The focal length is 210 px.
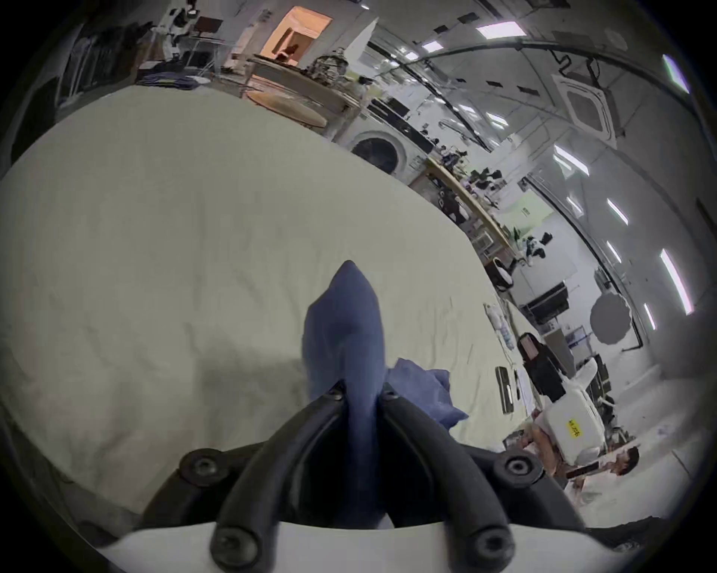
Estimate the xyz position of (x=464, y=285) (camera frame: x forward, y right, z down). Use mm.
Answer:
(728, 391, -6)

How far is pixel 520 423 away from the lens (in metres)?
0.492

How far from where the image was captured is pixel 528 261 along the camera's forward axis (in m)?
3.049

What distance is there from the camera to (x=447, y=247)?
0.836m

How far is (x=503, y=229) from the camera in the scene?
13.816 feet

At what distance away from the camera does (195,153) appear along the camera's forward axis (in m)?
0.287

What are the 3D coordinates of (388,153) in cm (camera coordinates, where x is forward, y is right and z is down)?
(130.9, 21.0, -94.9)

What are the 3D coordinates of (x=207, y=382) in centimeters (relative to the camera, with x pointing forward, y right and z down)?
(16.9, -15.6, 9.9)

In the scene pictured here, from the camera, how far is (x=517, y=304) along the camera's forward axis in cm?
394.0

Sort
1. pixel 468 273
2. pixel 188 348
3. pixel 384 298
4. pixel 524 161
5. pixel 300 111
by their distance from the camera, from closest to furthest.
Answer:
pixel 188 348
pixel 384 298
pixel 468 273
pixel 300 111
pixel 524 161

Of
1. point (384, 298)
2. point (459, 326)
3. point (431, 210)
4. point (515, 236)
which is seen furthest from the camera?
point (515, 236)

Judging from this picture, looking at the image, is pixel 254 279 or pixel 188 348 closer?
pixel 188 348

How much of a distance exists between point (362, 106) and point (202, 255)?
1.386 meters

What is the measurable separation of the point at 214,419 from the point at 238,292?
0.506 feet

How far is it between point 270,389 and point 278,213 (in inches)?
11.48

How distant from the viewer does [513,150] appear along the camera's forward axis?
434.0 cm

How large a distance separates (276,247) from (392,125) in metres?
1.330

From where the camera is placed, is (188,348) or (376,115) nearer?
(188,348)

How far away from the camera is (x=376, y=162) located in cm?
137.1

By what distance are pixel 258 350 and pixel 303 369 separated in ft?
0.199

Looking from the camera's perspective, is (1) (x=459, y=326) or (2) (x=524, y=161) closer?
(1) (x=459, y=326)

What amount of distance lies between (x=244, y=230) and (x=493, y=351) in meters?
0.771

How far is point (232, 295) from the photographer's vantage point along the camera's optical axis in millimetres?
235
